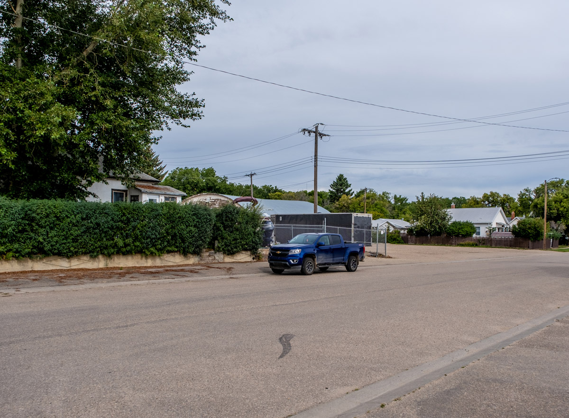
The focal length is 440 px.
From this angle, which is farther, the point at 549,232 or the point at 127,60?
the point at 549,232

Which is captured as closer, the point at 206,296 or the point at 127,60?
the point at 206,296

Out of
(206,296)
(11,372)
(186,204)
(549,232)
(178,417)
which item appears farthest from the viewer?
(549,232)

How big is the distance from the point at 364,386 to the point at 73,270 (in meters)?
14.2

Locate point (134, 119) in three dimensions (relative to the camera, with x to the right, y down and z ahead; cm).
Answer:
(-658, -393, 1938)

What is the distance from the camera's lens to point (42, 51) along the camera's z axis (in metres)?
19.3

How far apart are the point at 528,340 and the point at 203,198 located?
109ft

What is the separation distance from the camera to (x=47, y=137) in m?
17.3

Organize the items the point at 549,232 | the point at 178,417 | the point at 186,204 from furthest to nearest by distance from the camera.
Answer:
the point at 549,232 > the point at 186,204 > the point at 178,417

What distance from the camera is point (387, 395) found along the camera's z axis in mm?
4793

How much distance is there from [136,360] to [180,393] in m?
1.39

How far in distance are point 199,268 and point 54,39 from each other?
461 inches

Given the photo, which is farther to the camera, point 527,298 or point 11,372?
point 527,298

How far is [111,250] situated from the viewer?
57.4 ft

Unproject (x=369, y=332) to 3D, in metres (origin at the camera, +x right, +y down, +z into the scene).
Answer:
(1.47, 2.14, 7.59)

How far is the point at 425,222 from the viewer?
62031 millimetres

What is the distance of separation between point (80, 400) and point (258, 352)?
2.48 m

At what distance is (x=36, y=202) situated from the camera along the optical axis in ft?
51.3

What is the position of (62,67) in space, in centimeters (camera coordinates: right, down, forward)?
(-927, -592, 1842)

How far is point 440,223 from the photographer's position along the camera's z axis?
202ft

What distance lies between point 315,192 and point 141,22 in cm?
2116

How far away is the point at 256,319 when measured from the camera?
8555 mm

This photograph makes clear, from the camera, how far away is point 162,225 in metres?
19.0
